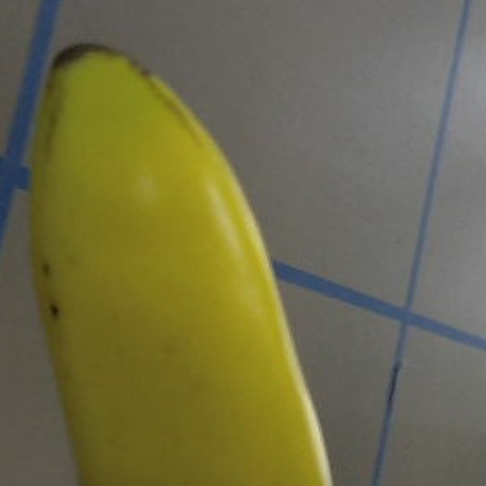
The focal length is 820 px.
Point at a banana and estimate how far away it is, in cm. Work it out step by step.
Position in the image: (181, 382)
Edges: (54, 361), (284, 313)
Size in pixels = √((284 − 54)² + (361 − 313)²) = 235 px
Real size ≈ 3.5 cm
Depth = focal length × real size / size in pixels = 820 × 3.5 / 235 = 12.2 cm
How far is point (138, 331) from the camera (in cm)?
11.4
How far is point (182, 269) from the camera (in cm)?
11.5
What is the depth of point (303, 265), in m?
0.527
